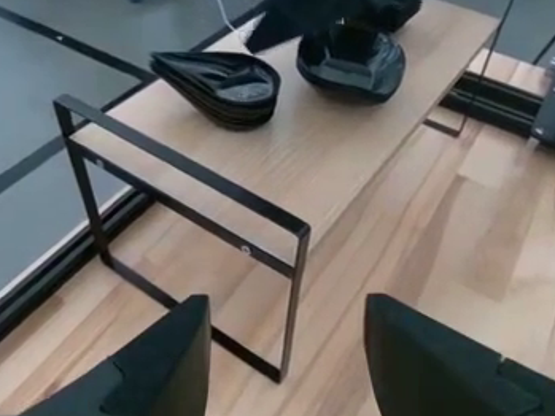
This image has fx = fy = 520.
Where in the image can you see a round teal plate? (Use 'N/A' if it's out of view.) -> N/A
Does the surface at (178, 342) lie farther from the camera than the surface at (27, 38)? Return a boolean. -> false
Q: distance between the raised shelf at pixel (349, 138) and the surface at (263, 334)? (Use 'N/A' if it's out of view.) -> 18 cm
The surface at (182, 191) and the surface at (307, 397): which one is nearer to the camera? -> the surface at (182, 191)
